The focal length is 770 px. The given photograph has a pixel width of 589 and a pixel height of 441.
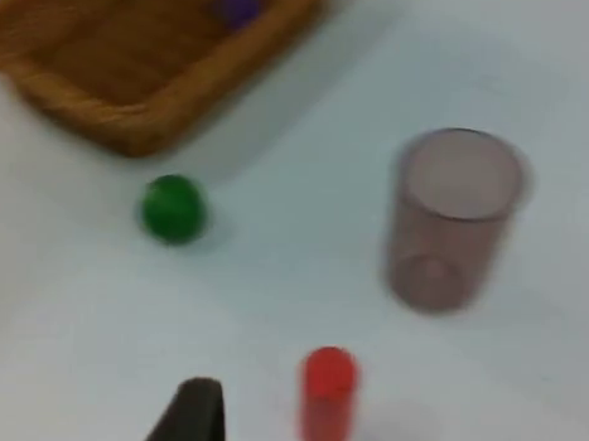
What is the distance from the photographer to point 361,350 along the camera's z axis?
45.5 centimetres

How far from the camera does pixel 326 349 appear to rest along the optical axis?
382 millimetres

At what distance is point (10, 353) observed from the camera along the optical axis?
452 mm

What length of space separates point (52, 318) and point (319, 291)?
0.166 m

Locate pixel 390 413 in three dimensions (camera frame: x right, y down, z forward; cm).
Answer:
(5.3, 10.7, 42.9)

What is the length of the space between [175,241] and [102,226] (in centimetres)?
5.7

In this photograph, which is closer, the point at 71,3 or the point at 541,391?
the point at 541,391

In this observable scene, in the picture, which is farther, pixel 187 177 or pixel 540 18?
pixel 540 18

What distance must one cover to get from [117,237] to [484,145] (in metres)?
0.243

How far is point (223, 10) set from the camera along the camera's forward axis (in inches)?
24.88

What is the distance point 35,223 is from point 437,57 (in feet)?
1.129

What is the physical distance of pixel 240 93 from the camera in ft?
1.997

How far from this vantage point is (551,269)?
0.496 metres

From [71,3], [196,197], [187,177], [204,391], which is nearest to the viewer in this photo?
[204,391]

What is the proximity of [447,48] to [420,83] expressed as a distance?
0.172ft

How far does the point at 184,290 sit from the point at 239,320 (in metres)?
0.042

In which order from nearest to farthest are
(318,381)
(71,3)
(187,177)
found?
1. (318,381)
2. (187,177)
3. (71,3)

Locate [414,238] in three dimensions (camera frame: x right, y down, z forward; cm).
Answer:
(6.5, 1.0, 41.9)

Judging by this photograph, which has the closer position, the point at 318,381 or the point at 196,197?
the point at 318,381

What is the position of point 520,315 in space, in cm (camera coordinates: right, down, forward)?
(13.6, 5.7, 47.2)

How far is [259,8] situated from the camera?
2.100ft

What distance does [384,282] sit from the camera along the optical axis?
1.598 ft

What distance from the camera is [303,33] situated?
0.658 meters
